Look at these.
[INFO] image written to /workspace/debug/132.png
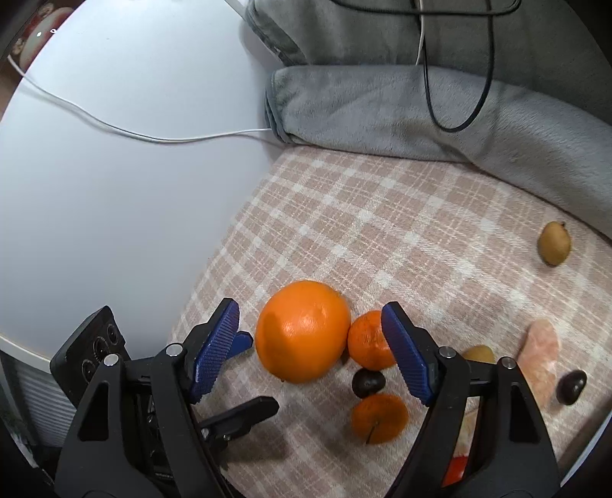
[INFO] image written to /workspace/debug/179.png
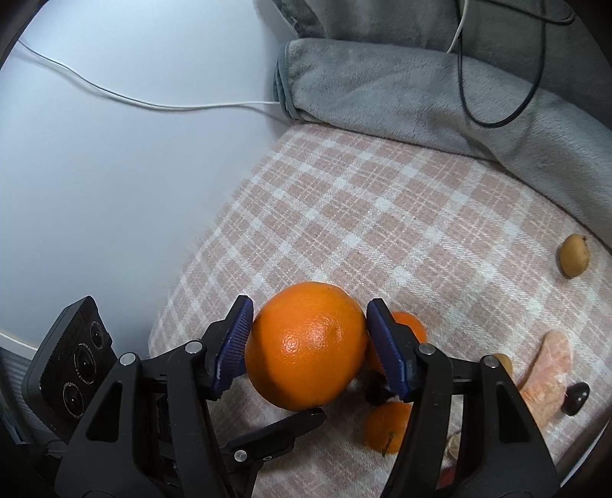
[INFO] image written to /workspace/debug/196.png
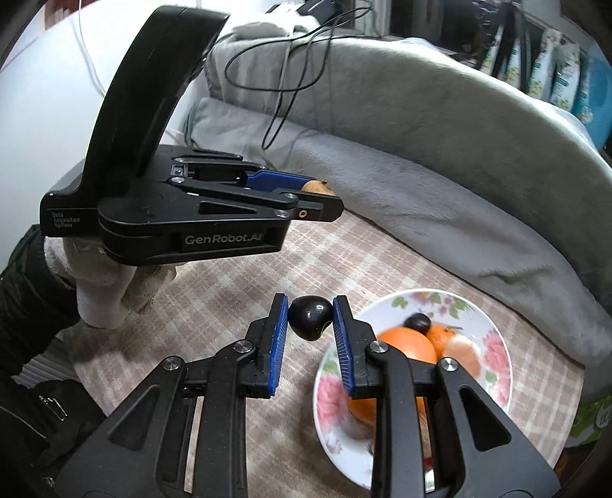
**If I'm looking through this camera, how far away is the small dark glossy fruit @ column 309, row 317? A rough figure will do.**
0.12 meters

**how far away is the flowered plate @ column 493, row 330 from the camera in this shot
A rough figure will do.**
0.15 meters

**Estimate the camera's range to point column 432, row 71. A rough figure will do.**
0.16 meters

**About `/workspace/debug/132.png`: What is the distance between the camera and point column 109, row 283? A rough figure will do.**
0.24 meters

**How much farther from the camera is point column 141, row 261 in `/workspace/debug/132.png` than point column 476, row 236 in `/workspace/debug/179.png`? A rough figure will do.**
0.13 meters

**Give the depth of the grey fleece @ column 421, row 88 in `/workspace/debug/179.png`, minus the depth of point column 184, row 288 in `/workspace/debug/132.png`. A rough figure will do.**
-0.17 meters

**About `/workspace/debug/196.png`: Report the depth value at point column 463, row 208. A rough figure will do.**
0.21 meters

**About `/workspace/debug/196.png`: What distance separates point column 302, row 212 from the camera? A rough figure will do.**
0.14 meters

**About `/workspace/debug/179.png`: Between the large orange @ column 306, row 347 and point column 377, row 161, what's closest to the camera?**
The large orange @ column 306, row 347

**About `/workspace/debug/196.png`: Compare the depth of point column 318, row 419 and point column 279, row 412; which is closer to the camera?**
Point column 318, row 419

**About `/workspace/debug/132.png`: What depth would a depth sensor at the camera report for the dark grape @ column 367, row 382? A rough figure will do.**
0.13 meters

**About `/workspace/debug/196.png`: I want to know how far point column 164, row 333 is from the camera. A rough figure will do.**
0.19 meters

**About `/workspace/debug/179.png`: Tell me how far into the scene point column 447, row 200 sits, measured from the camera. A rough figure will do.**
0.16 meters

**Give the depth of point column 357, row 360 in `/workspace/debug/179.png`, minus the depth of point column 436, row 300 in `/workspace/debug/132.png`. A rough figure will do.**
-0.04 meters

